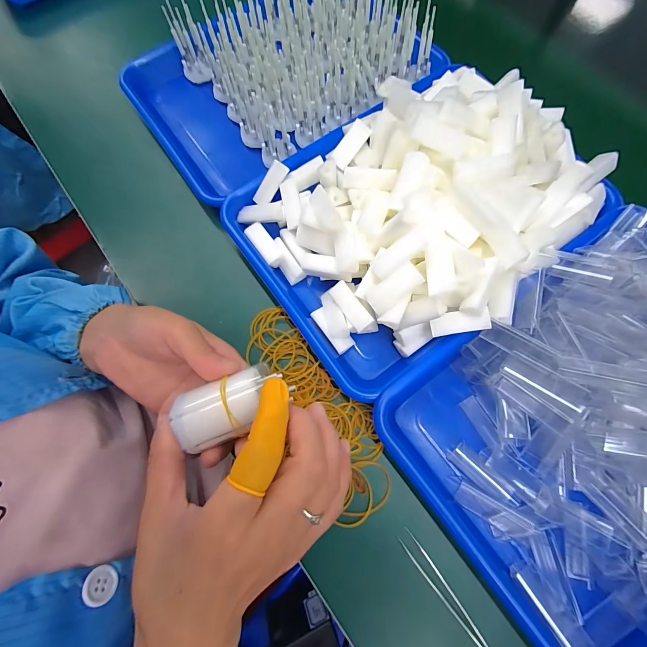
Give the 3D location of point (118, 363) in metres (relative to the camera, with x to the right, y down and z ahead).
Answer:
(-0.149, 0.029, 0.231)

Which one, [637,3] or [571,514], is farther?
[637,3]

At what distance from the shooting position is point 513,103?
0.251 m

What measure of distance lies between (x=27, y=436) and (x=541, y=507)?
366mm

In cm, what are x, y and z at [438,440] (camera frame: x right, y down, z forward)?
(9.9, 10.0, 27.3)

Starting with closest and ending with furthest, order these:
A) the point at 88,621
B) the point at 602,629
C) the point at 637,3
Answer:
the point at 88,621, the point at 602,629, the point at 637,3

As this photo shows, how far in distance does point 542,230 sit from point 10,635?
0.412 metres

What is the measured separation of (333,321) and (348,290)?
0.097 feet

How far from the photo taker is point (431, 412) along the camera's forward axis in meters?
0.280

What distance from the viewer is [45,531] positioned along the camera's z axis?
19.1 centimetres

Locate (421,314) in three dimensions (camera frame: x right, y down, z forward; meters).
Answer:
(0.079, -0.007, 0.256)

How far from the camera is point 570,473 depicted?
0.799 feet

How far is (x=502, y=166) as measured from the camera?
0.257m

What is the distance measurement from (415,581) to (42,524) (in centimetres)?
26.4

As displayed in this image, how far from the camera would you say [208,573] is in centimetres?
14.6

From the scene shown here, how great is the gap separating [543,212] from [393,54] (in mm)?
272

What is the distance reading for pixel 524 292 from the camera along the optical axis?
28.4 centimetres

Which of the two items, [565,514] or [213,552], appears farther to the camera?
[565,514]

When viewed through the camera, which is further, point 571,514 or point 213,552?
point 571,514

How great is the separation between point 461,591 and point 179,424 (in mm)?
247

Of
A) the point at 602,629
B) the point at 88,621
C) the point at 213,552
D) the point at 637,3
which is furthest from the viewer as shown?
the point at 637,3

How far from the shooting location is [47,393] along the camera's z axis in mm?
218

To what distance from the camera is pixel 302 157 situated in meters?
0.329
